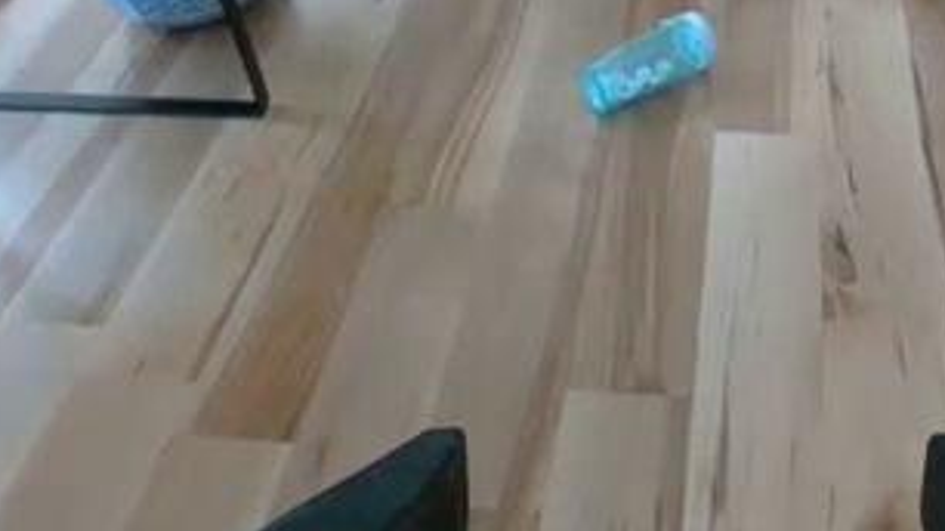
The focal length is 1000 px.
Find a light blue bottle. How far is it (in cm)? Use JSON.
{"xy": [662, 57], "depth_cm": 45.4}
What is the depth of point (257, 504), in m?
0.32
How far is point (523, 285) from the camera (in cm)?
38.2
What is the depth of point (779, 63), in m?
0.47
